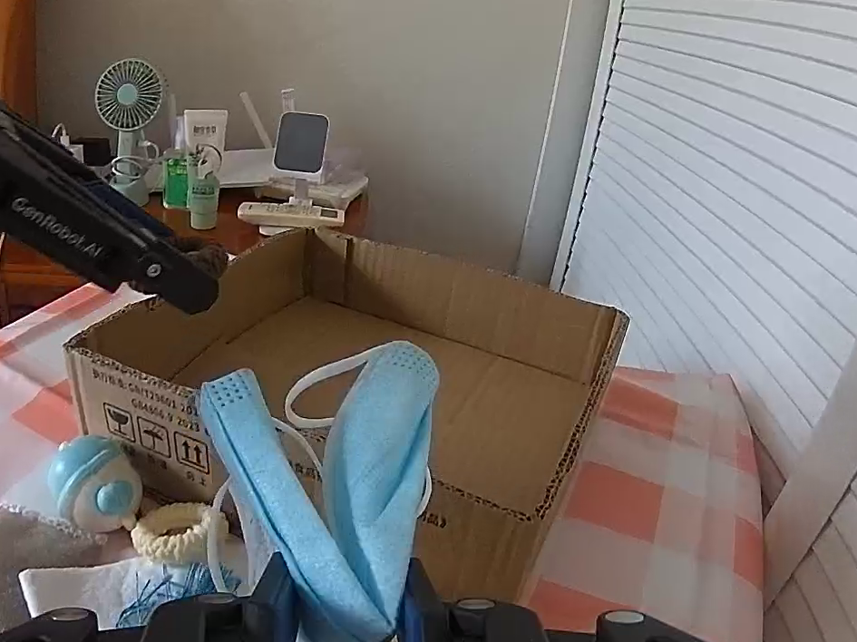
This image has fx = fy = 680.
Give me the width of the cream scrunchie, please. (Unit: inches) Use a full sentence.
The estimated width of the cream scrunchie is 1.8 inches.
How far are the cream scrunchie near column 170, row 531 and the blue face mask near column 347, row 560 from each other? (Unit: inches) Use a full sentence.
The cream scrunchie near column 170, row 531 and the blue face mask near column 347, row 560 are 7.9 inches apart.
